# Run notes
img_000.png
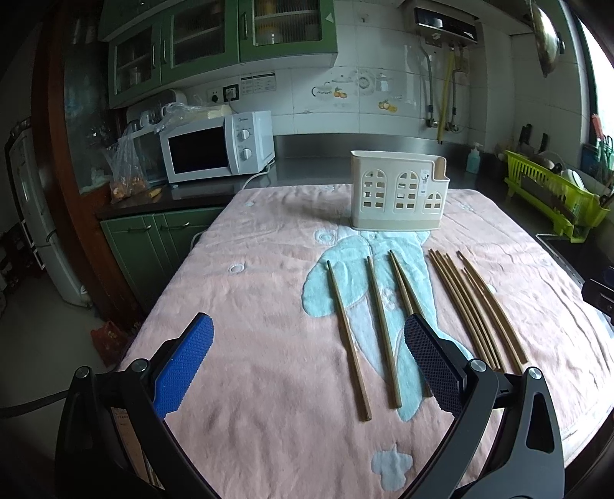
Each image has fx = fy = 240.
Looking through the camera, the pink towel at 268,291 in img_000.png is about 31.8 centimetres away.
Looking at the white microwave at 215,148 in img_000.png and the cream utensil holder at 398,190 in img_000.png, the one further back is the white microwave.
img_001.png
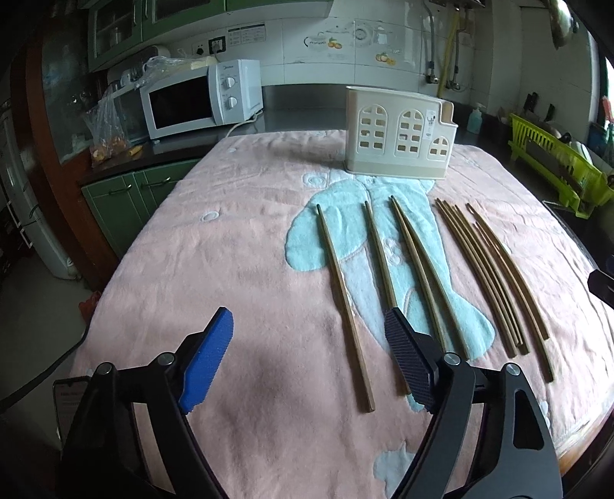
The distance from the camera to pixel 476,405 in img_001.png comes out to 11.8 centimetres.
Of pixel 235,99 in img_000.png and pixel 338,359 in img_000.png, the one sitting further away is pixel 235,99 in img_000.png.
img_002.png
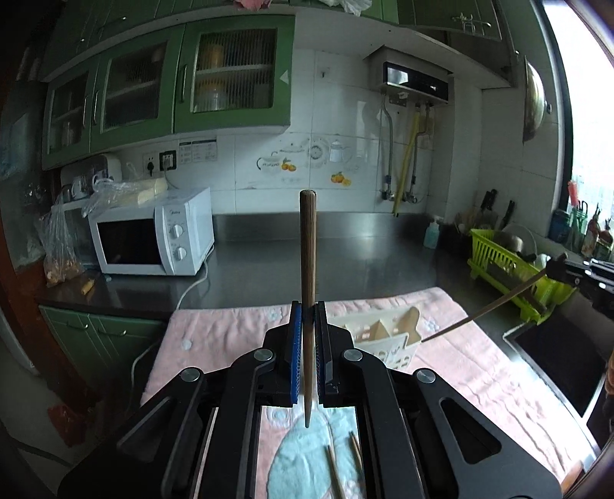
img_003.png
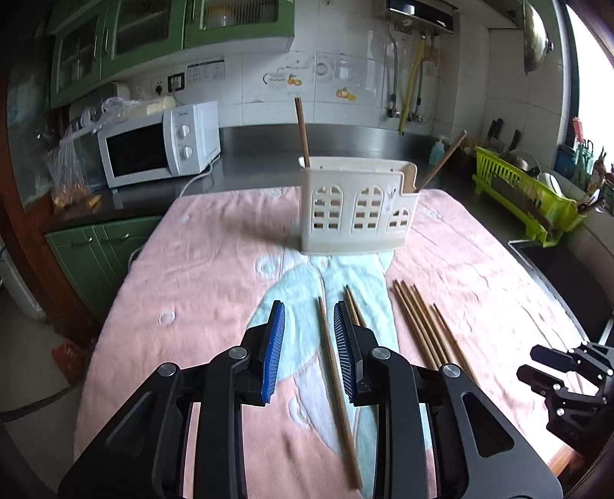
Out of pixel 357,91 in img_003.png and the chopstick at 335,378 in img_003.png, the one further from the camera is pixel 357,91 in img_003.png.
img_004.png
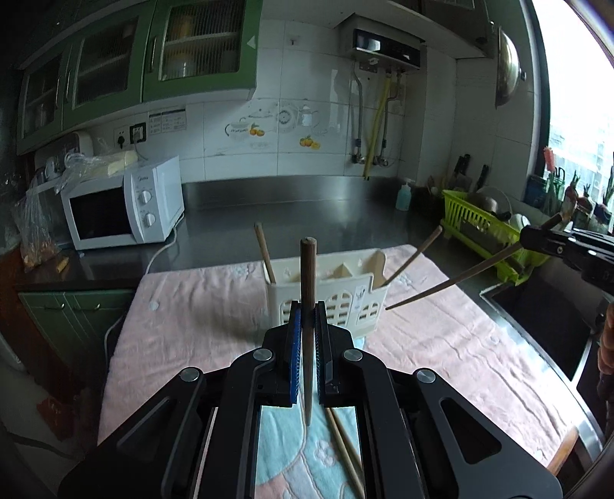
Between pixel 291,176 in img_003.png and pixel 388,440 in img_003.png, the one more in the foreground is pixel 388,440 in img_003.png.
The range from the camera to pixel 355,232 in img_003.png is 36.8 centimetres.
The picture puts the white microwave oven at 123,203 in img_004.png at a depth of 56.7 centimetres.
